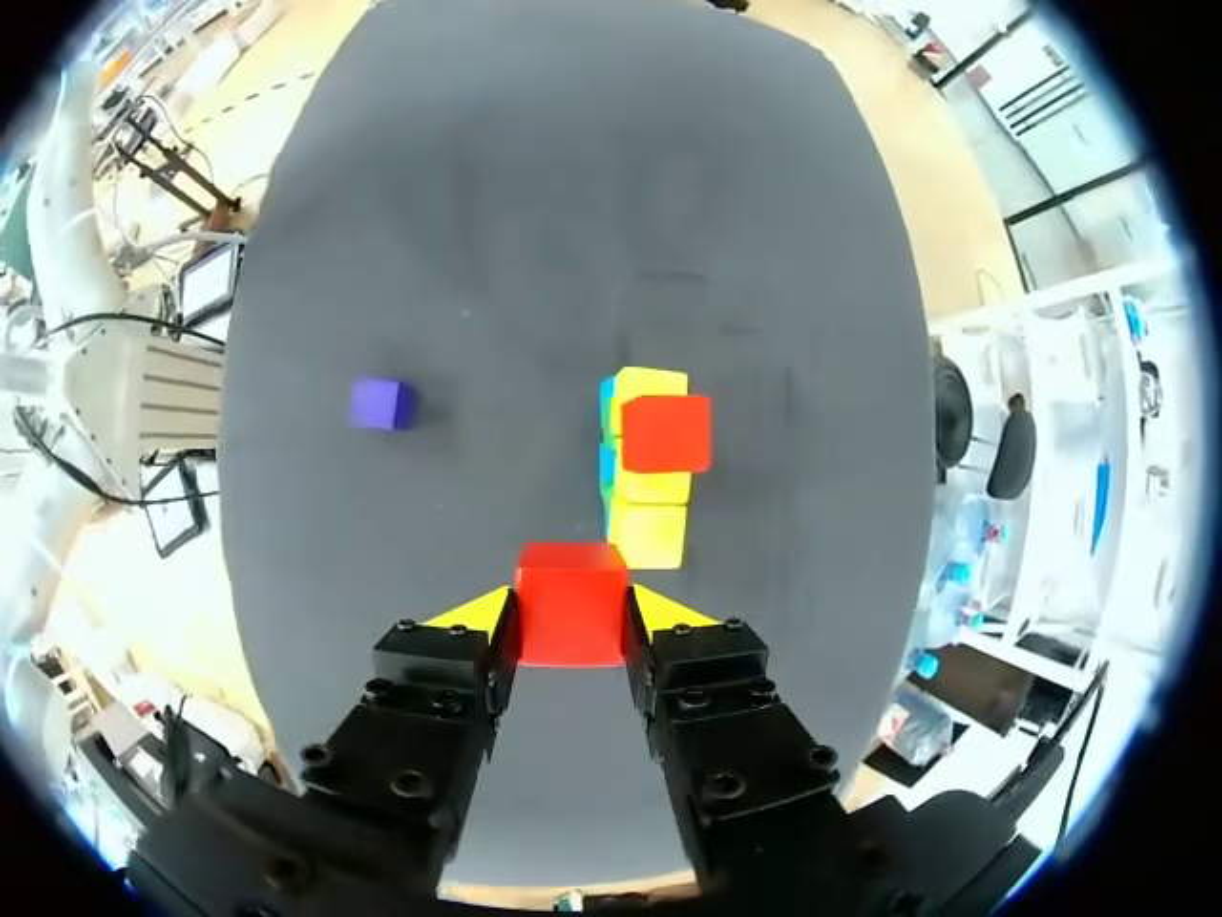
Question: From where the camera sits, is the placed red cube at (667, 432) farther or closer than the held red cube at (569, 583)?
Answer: farther

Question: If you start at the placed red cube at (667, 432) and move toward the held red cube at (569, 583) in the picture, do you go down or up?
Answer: down

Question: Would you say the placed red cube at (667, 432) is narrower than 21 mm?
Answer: no

